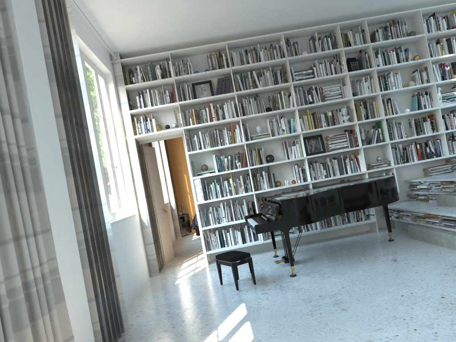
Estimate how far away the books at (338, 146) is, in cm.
596.2
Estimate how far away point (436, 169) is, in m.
6.013
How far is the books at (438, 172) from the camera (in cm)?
601.9
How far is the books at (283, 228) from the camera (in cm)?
590.6
